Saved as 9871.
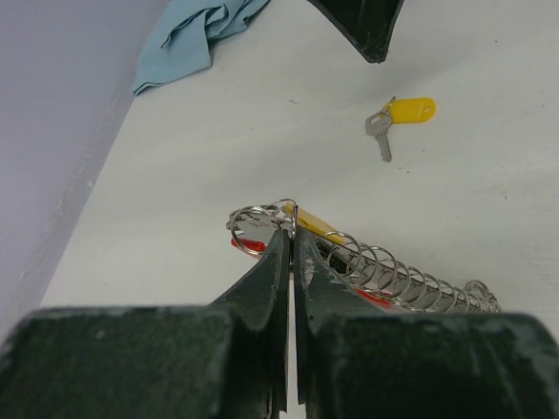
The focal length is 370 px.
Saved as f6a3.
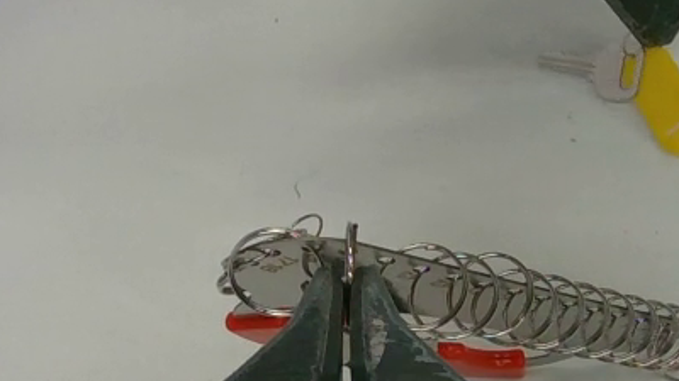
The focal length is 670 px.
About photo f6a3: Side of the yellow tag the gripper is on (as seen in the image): left
